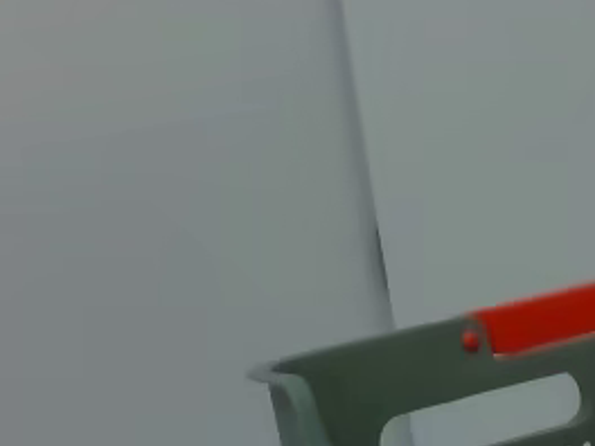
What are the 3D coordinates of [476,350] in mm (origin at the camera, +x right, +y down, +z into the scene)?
(84, 60, 638)

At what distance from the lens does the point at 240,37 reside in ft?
3.03

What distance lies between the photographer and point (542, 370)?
0.65m

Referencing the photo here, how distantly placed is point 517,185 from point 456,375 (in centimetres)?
21.5

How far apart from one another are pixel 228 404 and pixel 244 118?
0.19 m

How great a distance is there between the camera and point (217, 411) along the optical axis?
2.967 feet

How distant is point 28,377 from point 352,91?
299 millimetres

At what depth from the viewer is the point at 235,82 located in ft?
3.02

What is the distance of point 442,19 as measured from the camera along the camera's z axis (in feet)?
2.80

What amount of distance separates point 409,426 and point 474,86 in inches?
10.43

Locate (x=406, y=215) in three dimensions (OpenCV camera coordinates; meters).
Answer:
(0.074, -0.005, 0.926)

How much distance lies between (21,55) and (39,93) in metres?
0.03

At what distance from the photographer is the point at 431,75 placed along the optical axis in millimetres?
873

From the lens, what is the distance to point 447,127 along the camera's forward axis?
86.8 cm

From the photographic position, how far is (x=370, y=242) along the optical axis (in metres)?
0.96

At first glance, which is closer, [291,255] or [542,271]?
[542,271]

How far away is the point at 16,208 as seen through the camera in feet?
2.82

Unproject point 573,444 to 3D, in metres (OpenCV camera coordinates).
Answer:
(0.132, 0.106, 0.651)

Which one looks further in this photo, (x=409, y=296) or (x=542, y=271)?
(x=409, y=296)

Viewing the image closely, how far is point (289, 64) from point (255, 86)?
30 mm
